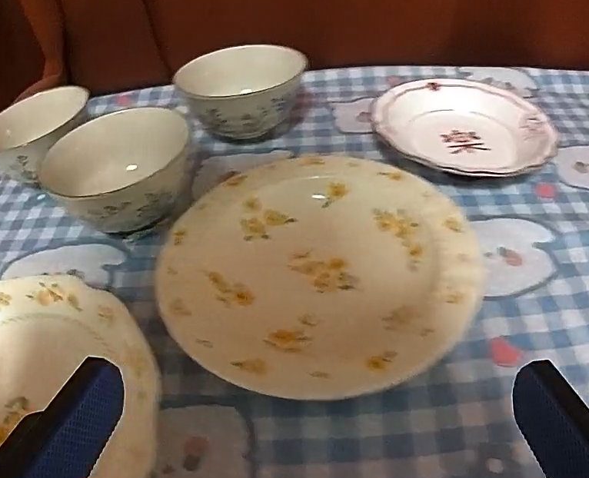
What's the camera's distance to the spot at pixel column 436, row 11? It's about 19.8 inches away.
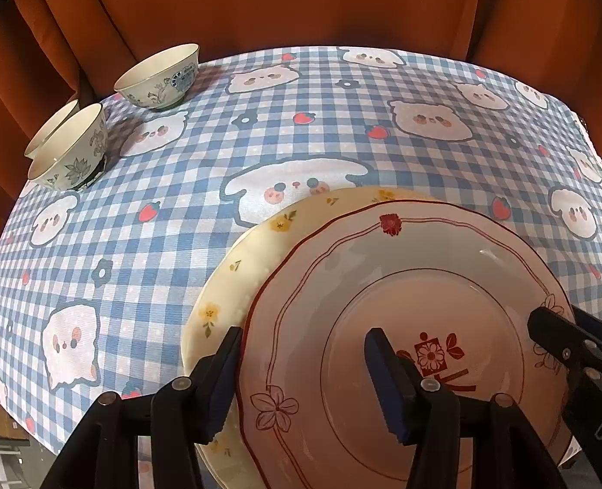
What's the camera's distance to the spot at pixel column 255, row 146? It's about 9.5 inches away.
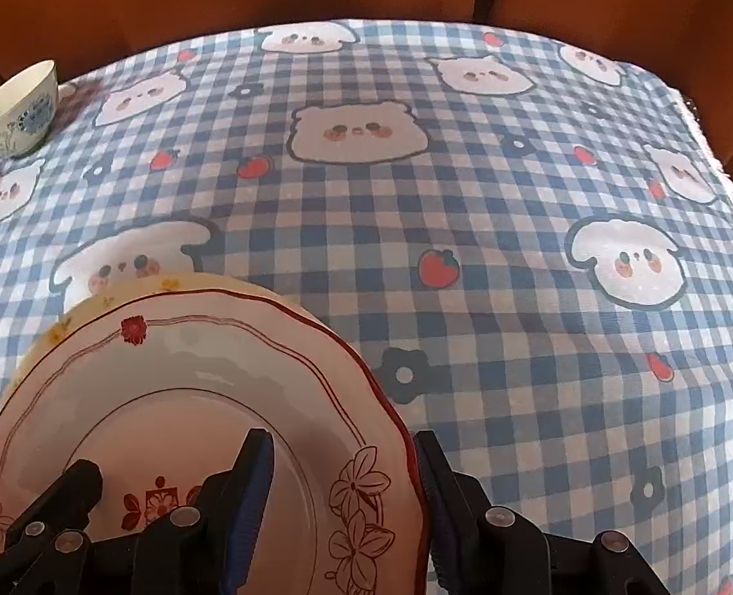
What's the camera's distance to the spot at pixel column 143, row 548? It's about 2.2 inches away.
